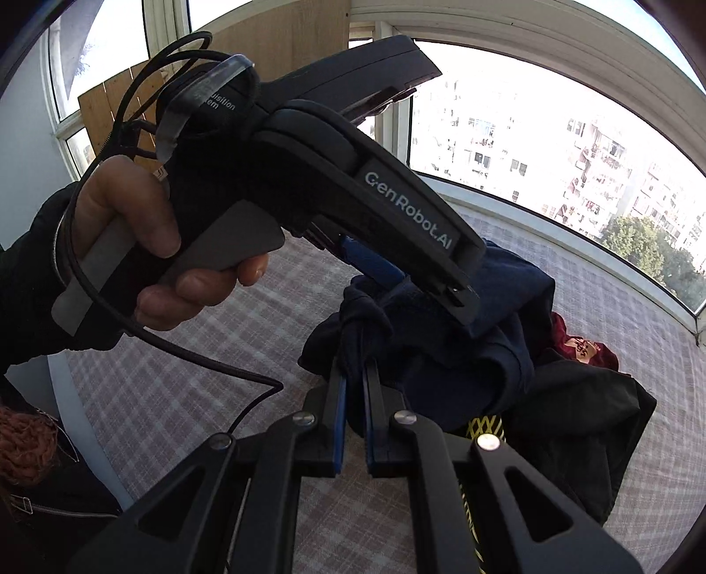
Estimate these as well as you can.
**Question:** How far does the spot at (472,448) lie from the point of view of this shot?
**Answer:** 66 mm

**Question:** Which sits further from the lens, the spot at (515,229) or the spot at (454,160)?
**Answer:** The spot at (454,160)

**Question:** Is the spot at (255,322) nearer than 100 mm to the camera or not? (yes/no)
**Answer:** No

**Question:** How far back from the lens is the spot at (332,441)?
**Answer:** 72 mm

